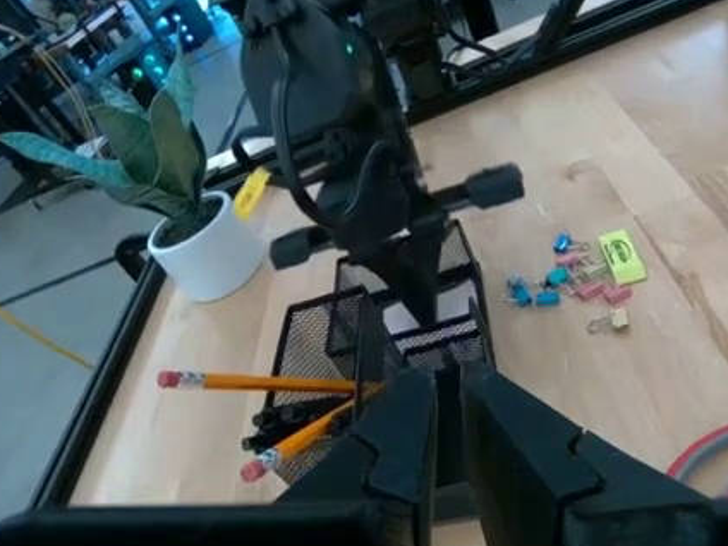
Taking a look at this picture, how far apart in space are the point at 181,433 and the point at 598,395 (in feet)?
1.05

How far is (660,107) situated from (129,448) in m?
0.55

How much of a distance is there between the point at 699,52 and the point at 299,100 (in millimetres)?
454

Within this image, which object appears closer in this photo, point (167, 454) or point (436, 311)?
point (436, 311)

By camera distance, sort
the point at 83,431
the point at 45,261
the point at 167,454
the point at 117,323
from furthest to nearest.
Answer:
the point at 45,261, the point at 117,323, the point at 83,431, the point at 167,454

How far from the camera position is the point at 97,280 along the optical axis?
2.89 meters

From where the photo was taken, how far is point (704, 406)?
0.28m

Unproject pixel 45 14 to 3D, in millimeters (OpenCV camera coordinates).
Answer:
(-2167, -1760, 3896)

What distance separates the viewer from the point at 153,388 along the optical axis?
51.3 cm

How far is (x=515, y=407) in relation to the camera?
82 millimetres

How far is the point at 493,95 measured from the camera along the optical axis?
65.0cm

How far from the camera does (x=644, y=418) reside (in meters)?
0.29

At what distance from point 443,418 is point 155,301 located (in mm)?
410

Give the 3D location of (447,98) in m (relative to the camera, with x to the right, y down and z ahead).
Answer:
(0.100, -0.208, 0.663)

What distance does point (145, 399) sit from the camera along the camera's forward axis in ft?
1.66

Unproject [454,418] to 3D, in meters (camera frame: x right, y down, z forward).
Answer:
(0.056, 0.090, 0.340)

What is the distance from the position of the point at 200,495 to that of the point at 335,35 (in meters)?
0.31

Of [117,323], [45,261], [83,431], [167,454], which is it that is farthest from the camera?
[45,261]

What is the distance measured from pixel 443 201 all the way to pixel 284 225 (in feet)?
0.99

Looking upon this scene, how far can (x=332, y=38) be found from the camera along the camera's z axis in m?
0.27

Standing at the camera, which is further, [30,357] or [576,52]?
[30,357]

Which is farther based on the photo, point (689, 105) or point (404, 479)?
point (689, 105)

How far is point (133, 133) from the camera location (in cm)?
46.7
